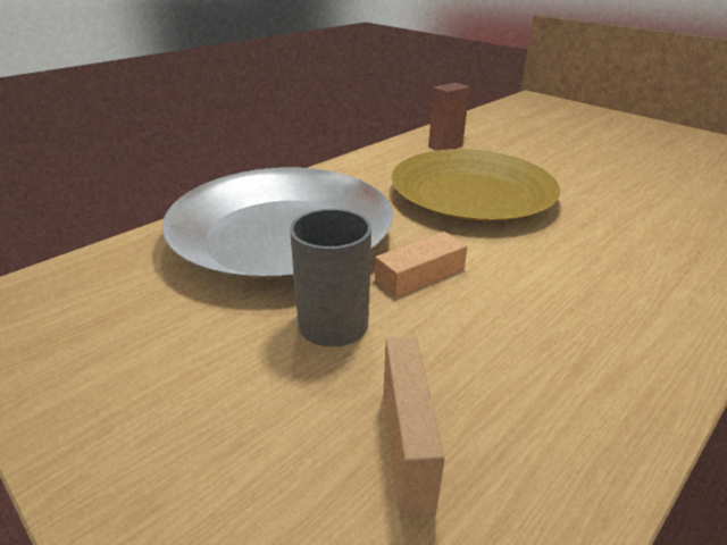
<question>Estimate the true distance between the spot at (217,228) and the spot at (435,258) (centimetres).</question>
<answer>26.2 cm</answer>
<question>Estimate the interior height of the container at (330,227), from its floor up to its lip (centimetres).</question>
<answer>9.6 cm</answer>
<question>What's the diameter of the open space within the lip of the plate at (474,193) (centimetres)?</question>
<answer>21.4 cm</answer>
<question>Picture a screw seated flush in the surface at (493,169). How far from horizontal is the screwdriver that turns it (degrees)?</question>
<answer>63°</answer>
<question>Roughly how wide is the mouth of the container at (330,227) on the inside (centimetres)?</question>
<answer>6.1 cm</answer>
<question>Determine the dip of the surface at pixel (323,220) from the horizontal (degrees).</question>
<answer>90°</answer>
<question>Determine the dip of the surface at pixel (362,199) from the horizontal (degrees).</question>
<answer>36°</answer>
